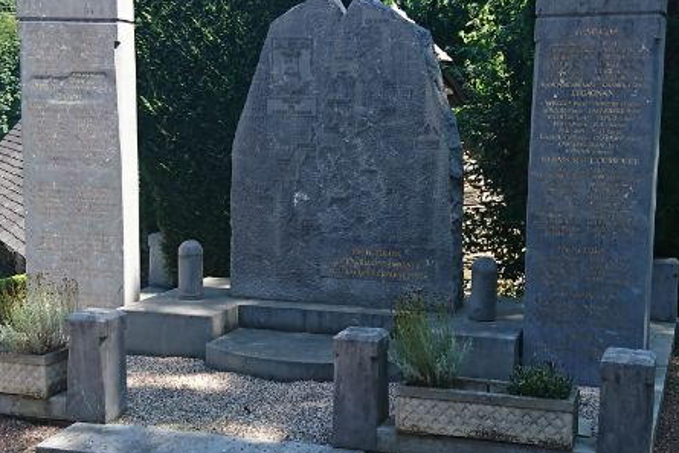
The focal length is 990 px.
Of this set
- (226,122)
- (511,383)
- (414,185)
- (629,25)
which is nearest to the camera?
(511,383)

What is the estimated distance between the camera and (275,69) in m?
11.4

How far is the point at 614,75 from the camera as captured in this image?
29.3 feet

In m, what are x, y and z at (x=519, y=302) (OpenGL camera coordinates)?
(2.09, -0.89, -11.42)

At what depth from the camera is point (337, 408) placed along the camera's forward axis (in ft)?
25.3

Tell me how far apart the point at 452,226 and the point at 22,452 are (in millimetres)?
5077

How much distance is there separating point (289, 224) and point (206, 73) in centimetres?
470

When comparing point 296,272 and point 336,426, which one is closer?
point 336,426

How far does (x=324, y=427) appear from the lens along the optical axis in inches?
330

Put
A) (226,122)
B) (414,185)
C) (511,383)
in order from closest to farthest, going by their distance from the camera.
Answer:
(511,383), (414,185), (226,122)

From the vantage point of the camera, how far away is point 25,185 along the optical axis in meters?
11.7

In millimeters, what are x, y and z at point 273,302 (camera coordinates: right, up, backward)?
(-756, -884, -11442)

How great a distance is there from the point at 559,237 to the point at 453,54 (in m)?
14.1

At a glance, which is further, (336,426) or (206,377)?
(206,377)

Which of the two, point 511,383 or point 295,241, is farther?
point 295,241

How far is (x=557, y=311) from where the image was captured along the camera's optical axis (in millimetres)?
9454

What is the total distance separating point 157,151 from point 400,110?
5.58 m

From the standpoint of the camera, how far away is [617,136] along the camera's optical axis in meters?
8.95

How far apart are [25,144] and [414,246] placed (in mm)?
4664

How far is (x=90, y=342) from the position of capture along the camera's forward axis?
829cm

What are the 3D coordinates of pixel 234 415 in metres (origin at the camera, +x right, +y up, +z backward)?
(-0.93, -1.68, -8.78)

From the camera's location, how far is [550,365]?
25.1 feet

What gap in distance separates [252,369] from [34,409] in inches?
92.0
